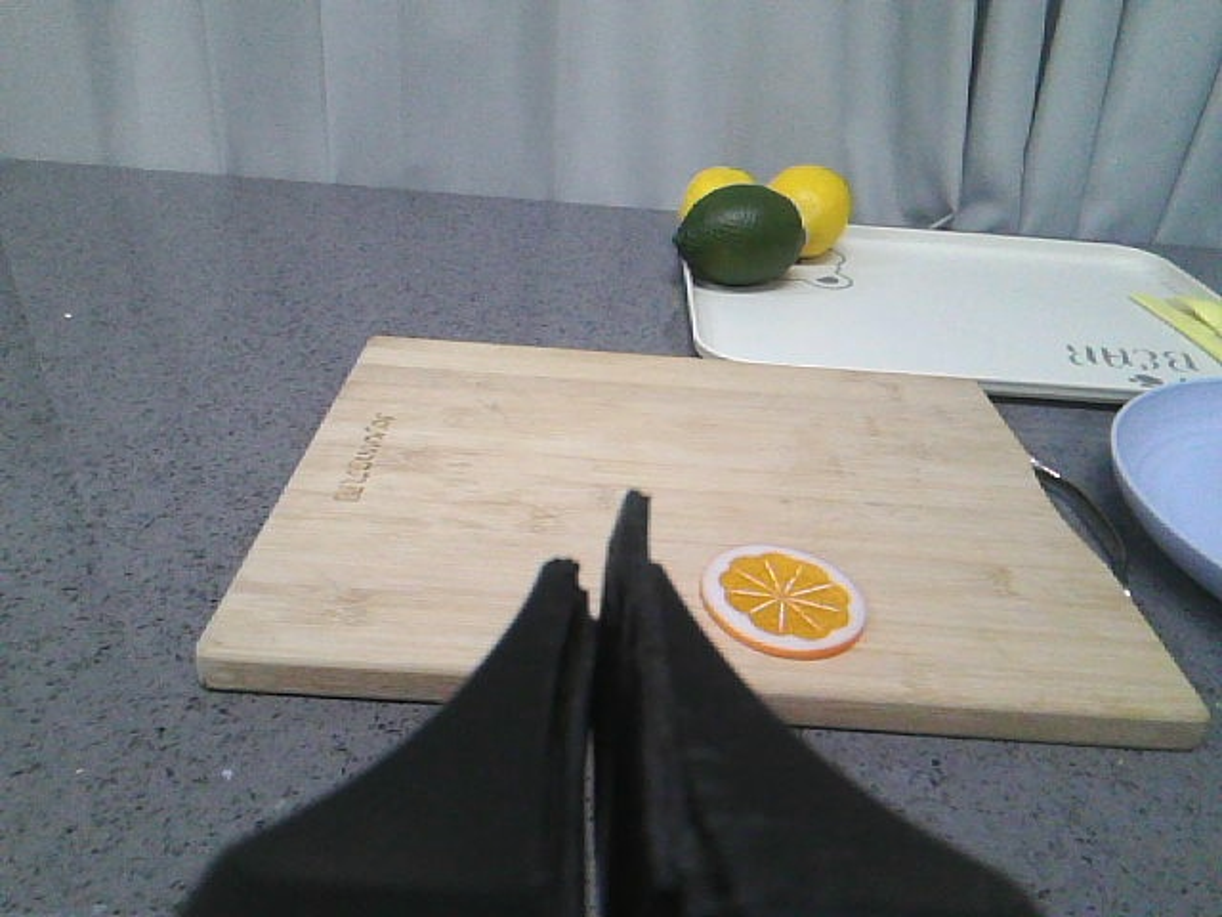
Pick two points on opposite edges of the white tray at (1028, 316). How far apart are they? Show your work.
Actual size ≈ 32.2 cm
Edges: (686, 290), (1170, 327)
Size in pixels = √((1170 - 686)² + (327 - 290)²) = 485 px
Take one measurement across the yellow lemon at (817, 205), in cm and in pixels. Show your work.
Actual size ≈ 6.2 cm
Edges: (799, 164), (834, 241)
Size in pixels = √((834 - 799)² + (241 - 164)²) = 85 px
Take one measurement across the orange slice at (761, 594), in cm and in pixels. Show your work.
Actual size ≈ 5.8 cm
Edges: (703, 575), (862, 628)
Size in pixels = √((862 - 703)² + (628 - 575)²) = 168 px
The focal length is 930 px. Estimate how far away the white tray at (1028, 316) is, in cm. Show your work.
Distance = focal length · actual size / size in pixels = 930 · 32.2 / 485 = 61.7 cm
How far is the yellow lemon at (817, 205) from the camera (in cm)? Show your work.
Distance = focal length · actual size / size in pixels = 930 · 6.2 / 85 = 67.8 cm
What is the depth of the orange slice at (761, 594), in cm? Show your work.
Distance = focal length · actual size / size in pixels = 930 · 5.8 / 168 = 32.1 cm
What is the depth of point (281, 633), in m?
0.307
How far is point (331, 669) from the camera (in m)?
0.298
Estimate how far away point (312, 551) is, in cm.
34.3
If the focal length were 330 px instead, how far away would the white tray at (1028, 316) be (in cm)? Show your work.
Distance = focal length · actual size / size in pixels = 330 · 32.2 / 485 = 21.9 cm
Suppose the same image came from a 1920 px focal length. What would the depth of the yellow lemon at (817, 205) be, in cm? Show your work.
Distance = focal length · actual size / size in pixels = 1920 · 6.2 / 85 = 140.0 cm
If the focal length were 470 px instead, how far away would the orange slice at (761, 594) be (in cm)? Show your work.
Distance = focal length · actual size / size in pixels = 470 · 5.8 / 168 = 16.2 cm
